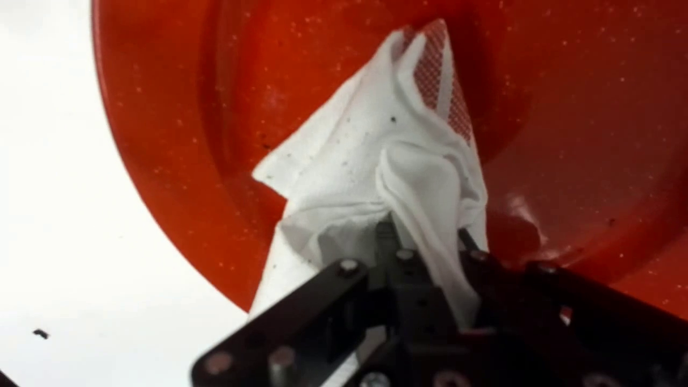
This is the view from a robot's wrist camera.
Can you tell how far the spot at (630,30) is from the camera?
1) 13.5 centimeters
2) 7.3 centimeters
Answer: 1)
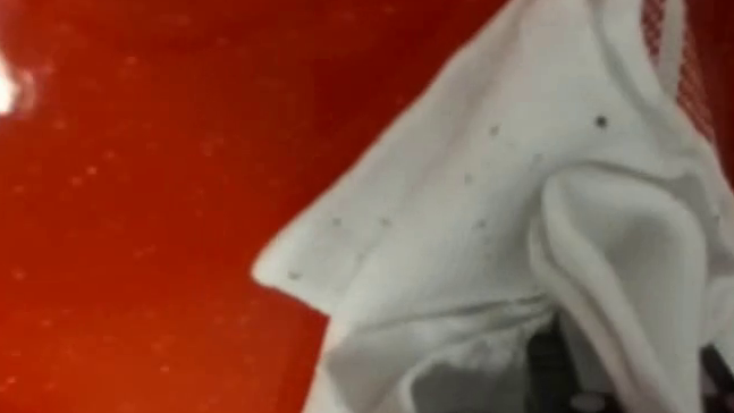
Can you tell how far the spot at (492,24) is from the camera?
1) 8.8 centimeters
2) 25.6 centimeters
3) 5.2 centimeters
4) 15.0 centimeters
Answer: 4)
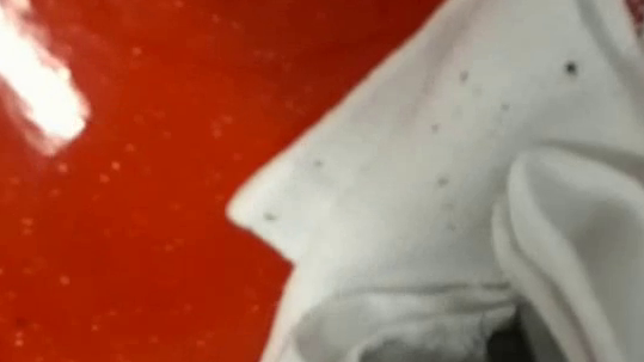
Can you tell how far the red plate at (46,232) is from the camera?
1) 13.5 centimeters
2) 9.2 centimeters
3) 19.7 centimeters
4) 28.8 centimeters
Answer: 3)
